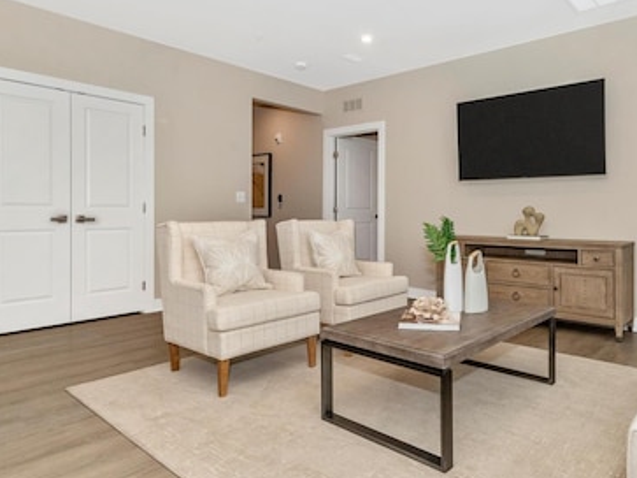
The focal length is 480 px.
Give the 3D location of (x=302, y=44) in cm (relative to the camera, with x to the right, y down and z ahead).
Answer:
(-12, -187, 461)

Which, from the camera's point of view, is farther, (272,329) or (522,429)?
(272,329)

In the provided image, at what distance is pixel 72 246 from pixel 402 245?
3157mm

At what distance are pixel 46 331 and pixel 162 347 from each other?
1.12m

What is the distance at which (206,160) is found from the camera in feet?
17.0

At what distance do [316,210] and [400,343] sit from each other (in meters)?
4.57

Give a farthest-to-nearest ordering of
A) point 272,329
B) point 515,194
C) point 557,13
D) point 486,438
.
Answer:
point 515,194 > point 557,13 > point 272,329 > point 486,438

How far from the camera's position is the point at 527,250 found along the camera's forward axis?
13.0ft

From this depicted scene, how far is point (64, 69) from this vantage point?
4264 millimetres

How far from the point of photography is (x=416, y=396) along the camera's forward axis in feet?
8.35

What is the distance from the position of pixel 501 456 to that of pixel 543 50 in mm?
3597

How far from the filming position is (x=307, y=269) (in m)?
3.64

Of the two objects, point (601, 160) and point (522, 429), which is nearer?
point (522, 429)

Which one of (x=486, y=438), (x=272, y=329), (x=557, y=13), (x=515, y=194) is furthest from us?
(x=515, y=194)

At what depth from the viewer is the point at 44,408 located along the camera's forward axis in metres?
2.69

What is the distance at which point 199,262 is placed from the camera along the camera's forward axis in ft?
10.7

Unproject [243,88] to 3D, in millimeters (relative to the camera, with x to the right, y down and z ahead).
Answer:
(-781, -1664, 5408)

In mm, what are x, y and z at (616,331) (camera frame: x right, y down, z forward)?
(2251, 692, 3392)

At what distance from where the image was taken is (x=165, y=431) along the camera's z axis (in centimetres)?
234

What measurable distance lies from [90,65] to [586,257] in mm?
4414

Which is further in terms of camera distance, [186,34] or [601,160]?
[186,34]

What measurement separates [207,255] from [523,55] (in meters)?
3.32

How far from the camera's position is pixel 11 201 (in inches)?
161
